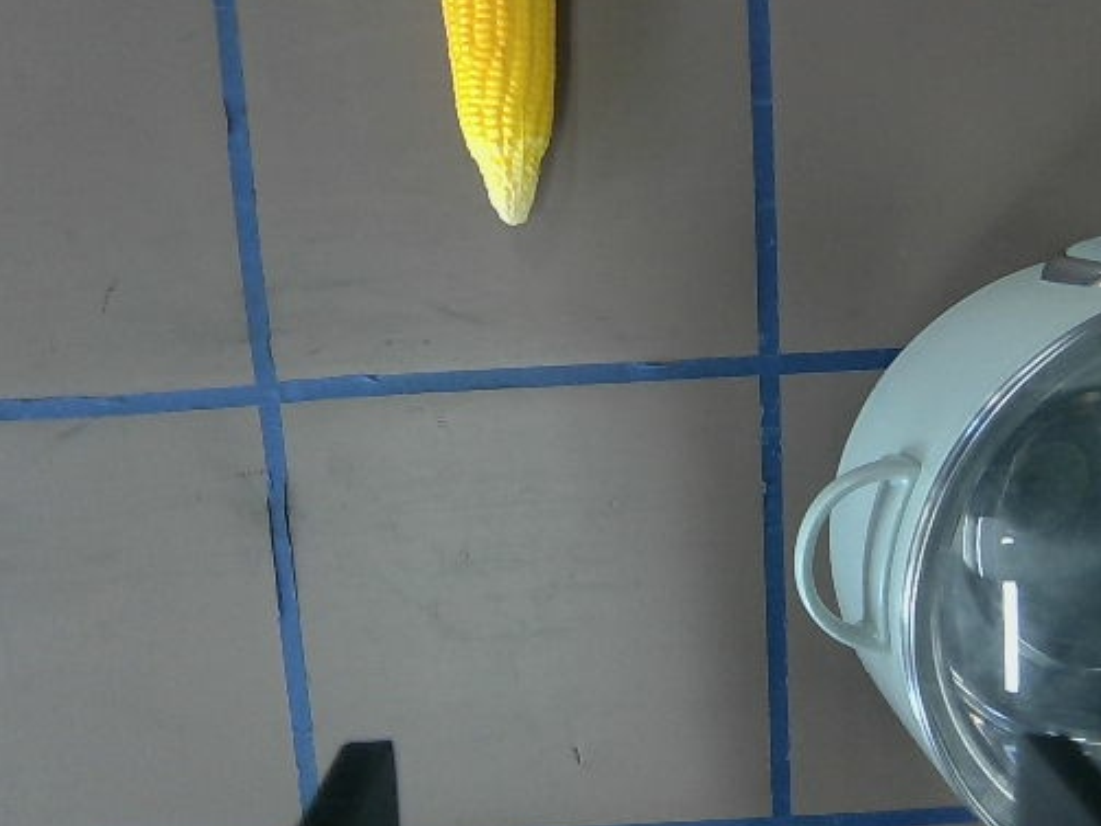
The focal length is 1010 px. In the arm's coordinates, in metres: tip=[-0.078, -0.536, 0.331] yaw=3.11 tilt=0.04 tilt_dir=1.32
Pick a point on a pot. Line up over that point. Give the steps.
Pot: pixel (940, 393)
Where the gripper would land: (650, 418)
Gap right in the picture ≈ 0.107 m
Gap up in the picture ≈ 0.025 m
Picture right, in the arm's axes = (cos(yaw), sin(yaw)) = (cos(3.11), sin(3.11)) = (-1.000, 0.032)
Picture up, in the arm's axes = (-sin(yaw), cos(yaw)) = (-0.032, -1.000)
Move = gap right · picture right + gap up · picture up = 0.107 · (-1.000, 0.032) + 0.025 · (-0.032, -1.000) = (-0.108, -0.022) m
Target = tip + move = (-0.078, -0.536) + (-0.108, -0.022) = (-0.186, -0.558) m
Distance to move = √((-0.108)² + (-0.022)²) = 0.110 m
Lined up before moving (within 0.02 m)? 0.110 ≥ 0.02, so no
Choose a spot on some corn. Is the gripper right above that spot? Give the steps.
Corn: pixel (497, 18)
Where the gripper would land: (650, 418)
Gap right in the picture ≈ -0.064 m
Gap up in the picture ≈ 0.175 m
Picture right, in the arm's axes = (cos(yaw), sin(yaw)) = (cos(3.11), sin(3.11)) = (-1.000, 0.032)
Picture up, in the arm's axes = (-sin(yaw), cos(yaw)) = (-0.032, -1.000)
Move = gap right · picture right + gap up · picture up = -0.064 · (-1.000, 0.032) + 0.175 · (-0.032, -1.000) = (0.058, -0.177) m
Target = tip + move = (-0.078, -0.536) + (0.058, -0.177) = (-0.020, -0.713) m
Distance to move = √(0.058² + (-0.177)²) = 0.186 m
Lined up (within 0.02 m)? 0.186 ≥ 0.02, so no
